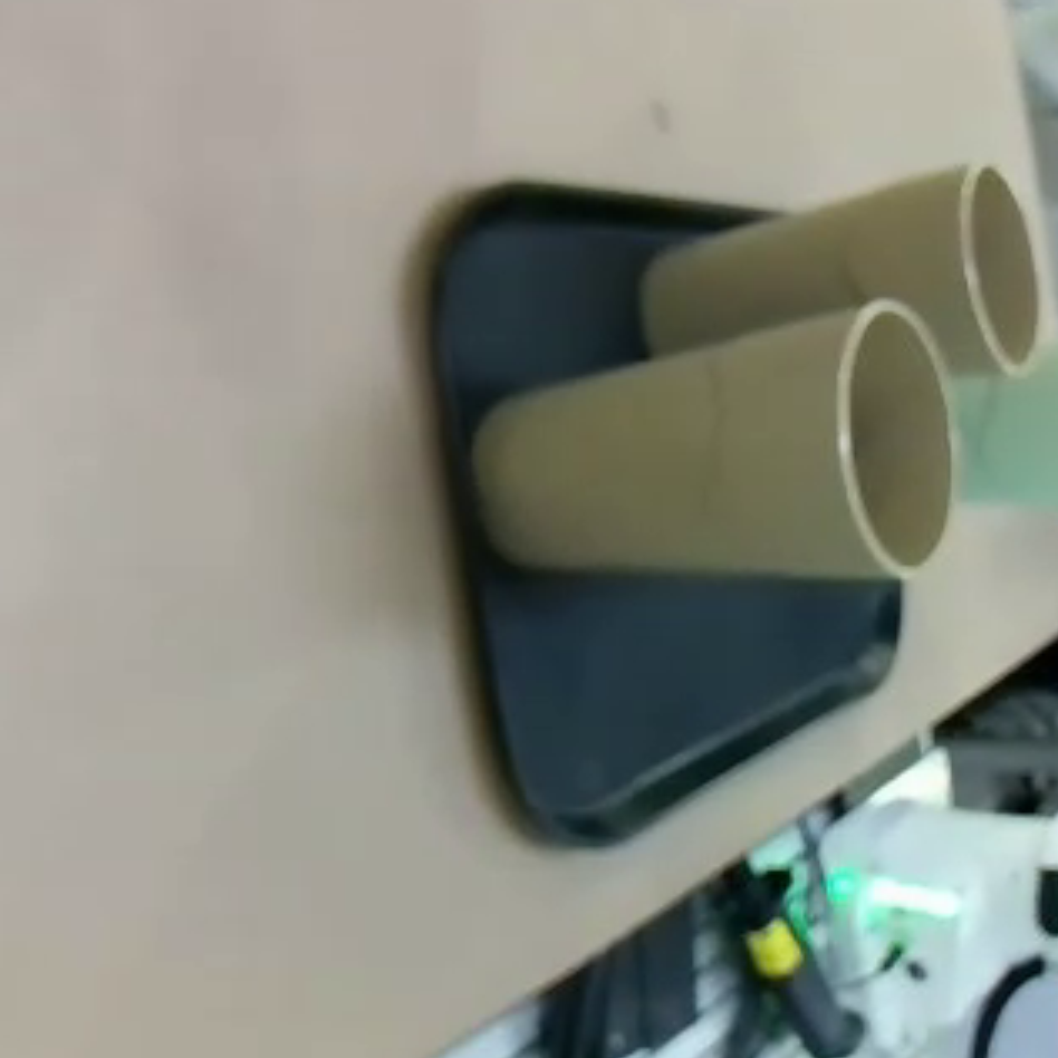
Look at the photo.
- the tan cup grip opening (inches): 3.0
- the tray camera range (inches): 20.1
- measured depth of the tan cup (inches): 14.5
- the tan cup max extent (inches): 6.7
